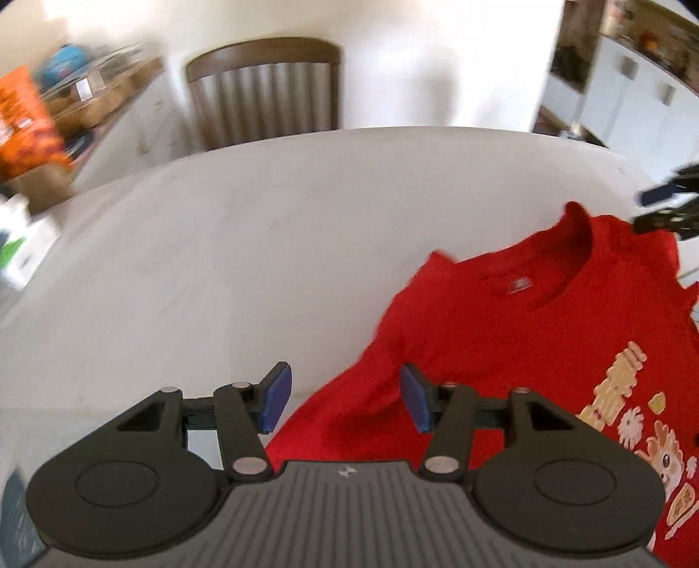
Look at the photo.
Q: Please determine whether the spot at [236, 157] is closer to the camera than the spot at [158, 205]. Answer in JSON.
A: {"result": false}
Q: Please determine whether the spot at [160, 343] is closer to the camera than the spot at [445, 223]. Answer in JSON.
A: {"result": true}
Q: Please determine whether the spot at [161, 200] is closer to the camera than the spot at [489, 123]. Answer in JSON.
A: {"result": true}
Q: What is the distance between the camera and the spot at [77, 289], in cm? Answer in JSON.
A: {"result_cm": 23.1}
Q: How far is the spot at [77, 289] away from the spot at [158, 205], in cm? Answer in JSON.
A: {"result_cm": 12.4}
